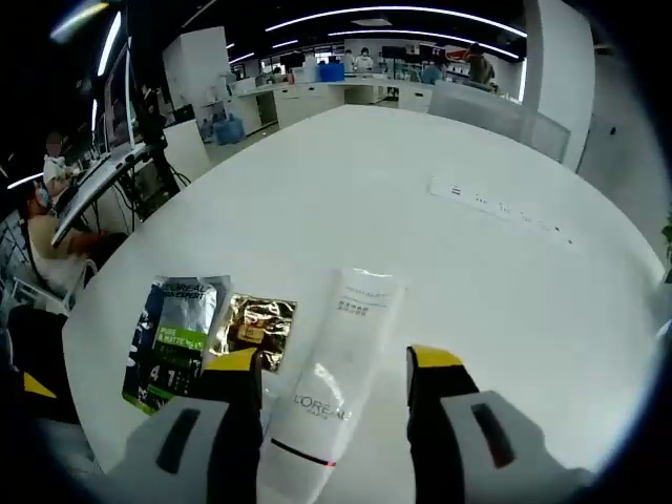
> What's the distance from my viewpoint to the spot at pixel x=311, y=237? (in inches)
9.3 in.
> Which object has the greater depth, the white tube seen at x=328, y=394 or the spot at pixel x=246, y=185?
The spot at pixel x=246, y=185.
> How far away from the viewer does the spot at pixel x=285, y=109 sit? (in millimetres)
2287 mm.
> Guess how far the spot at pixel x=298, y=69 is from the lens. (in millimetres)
1948 mm.
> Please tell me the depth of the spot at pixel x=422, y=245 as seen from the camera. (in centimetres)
21.8 cm.
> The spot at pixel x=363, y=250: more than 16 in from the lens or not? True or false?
False.
